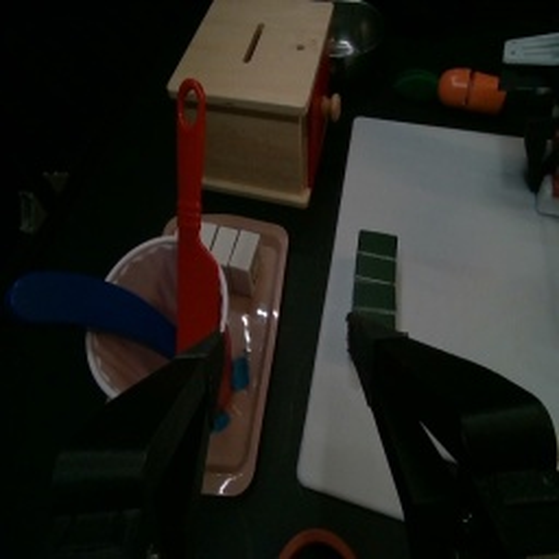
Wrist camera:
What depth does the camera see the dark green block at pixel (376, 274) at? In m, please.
0.315 m
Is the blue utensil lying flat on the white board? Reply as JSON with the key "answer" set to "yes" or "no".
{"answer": "no"}
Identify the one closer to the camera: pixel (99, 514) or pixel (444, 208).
pixel (99, 514)
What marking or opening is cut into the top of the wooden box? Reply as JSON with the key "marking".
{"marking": "a narrow slot"}
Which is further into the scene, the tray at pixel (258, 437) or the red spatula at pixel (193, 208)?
the tray
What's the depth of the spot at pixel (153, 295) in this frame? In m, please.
0.282 m
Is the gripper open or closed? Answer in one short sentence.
The gripper is open.
